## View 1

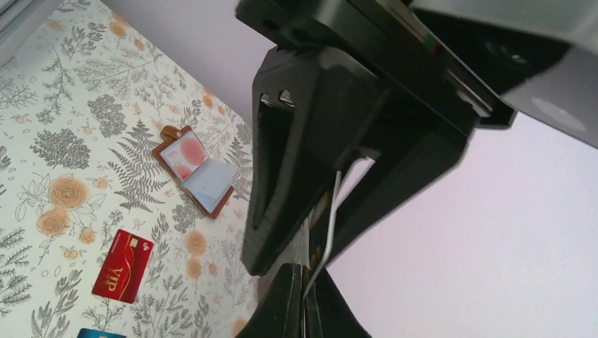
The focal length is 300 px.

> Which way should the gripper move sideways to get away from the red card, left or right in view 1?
Right
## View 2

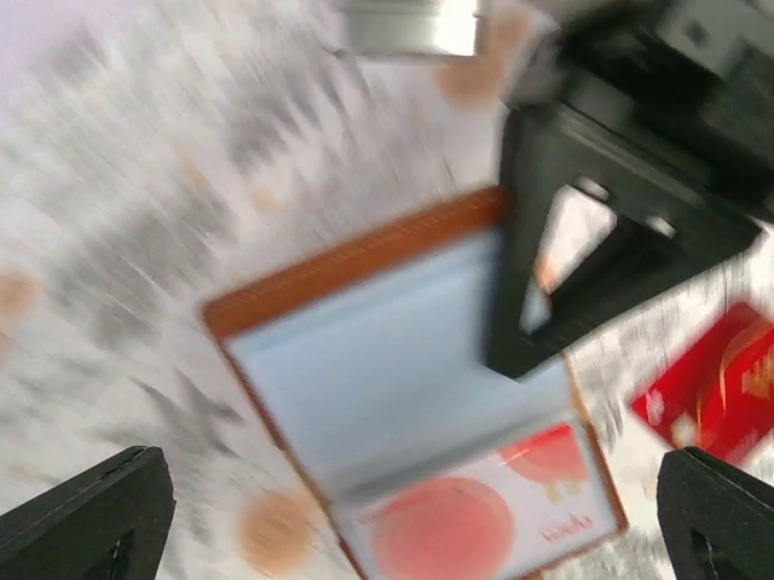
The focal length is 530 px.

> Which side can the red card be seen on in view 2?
Right
